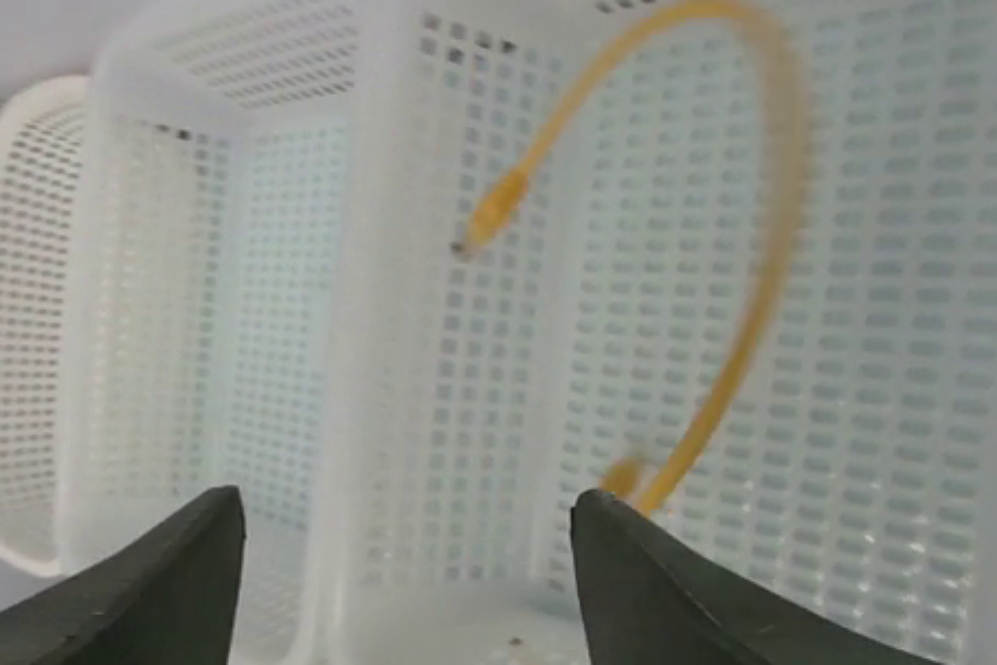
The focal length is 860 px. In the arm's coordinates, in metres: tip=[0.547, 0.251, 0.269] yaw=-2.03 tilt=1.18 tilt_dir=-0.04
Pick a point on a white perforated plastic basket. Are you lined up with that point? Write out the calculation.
White perforated plastic basket: at (890, 475)
Where the gripper would land if lowered vertically: (861, 504)
Error right in the picture ≈ 0.011 m
Error up in the picture ≈ 0.010 m
Picture right, in the arm's axes = (cos(yaw), sin(yaw)) = (cos(-2.03), sin(-2.03)) = (-0.443, -0.896)
Picture up, in the arm's axes = (-sin(yaw), cos(yaw)) = (0.896, -0.443)
Move = error right · picture right + error up · picture up = 0.011 · (-0.443, -0.896) + 0.010 · (0.896, -0.443) = (0.004, -0.014) m
Target = tip + move = (0.547, 0.251) + (0.004, -0.014) = (0.551, 0.237) m
Length of the move = √(0.004² + (-0.014)²) = 0.015 m
Lined up (within 0.02 m)? 0.015 < 0.02, so yes
